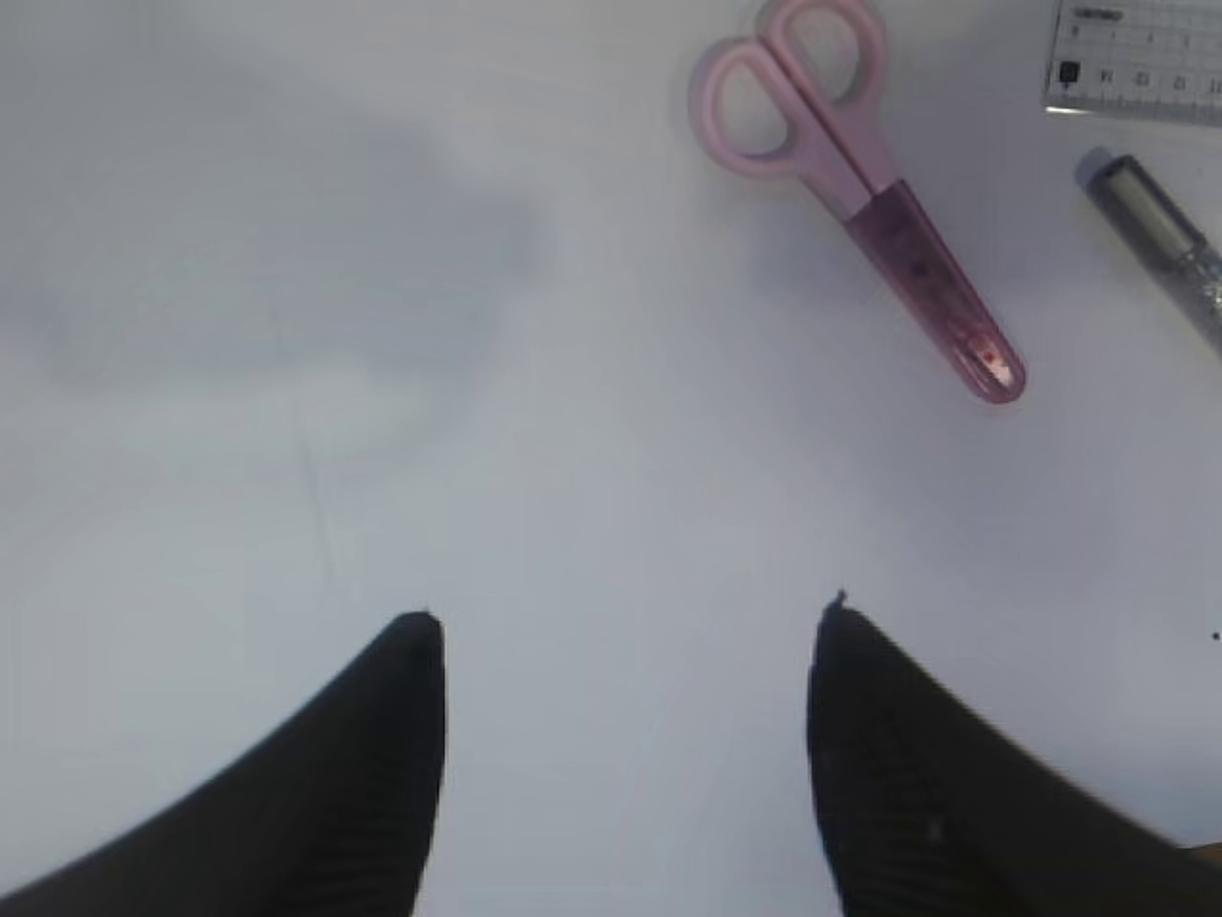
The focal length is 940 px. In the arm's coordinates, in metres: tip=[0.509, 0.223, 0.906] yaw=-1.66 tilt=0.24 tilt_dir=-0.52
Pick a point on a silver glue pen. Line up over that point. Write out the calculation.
Silver glue pen: pixel (1156, 239)
Spot straight below the gripper: (570, 470)
Error right in the picture ≈ 0.155 m
Error up in the picture ≈ 0.062 m
Picture right, in the arm's axes = (cos(yaw), sin(yaw)) = (cos(-1.66), sin(-1.66)) = (-0.089, -0.996)
Picture up, in the arm's axes = (-sin(yaw), cos(yaw)) = (0.996, -0.089)
Move = error right · picture right + error up · picture up = 0.155 · (-0.089, -0.996) + 0.062 · (0.996, -0.089) = (0.048, -0.160) m
Goal = tip + move = (0.509, 0.223) + (0.048, -0.160) = (0.557, 0.063) m
Distance to move = √(0.048² + (-0.160)²) = 0.167 m
Lined up to begin with (within 0.02 m)? 0.167 ≥ 0.02, so no
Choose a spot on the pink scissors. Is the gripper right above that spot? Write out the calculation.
Pink scissors: pixel (860, 182)
Spot straight below the gripper: (570, 470)
Error right in the picture ≈ 0.075 m
Error up in the picture ≈ 0.077 m
Picture right, in the arm's axes = (cos(yaw), sin(yaw)) = (cos(-1.66), sin(-1.66)) = (-0.089, -0.996)
Picture up, in the arm's axes = (-sin(yaw), cos(yaw)) = (0.996, -0.089)
Move = error right · picture right + error up · picture up = 0.075 · (-0.089, -0.996) + 0.077 · (0.996, -0.089) = (0.070, -0.082) m
Goal = tip + move = (0.509, 0.223) + (0.070, -0.082) = (0.579, 0.141) m
Distance to move = √(0.070² + (-0.082)²) = 0.108 m
Lined up (within 0.02 m)? 0.108 ≥ 0.02, so no
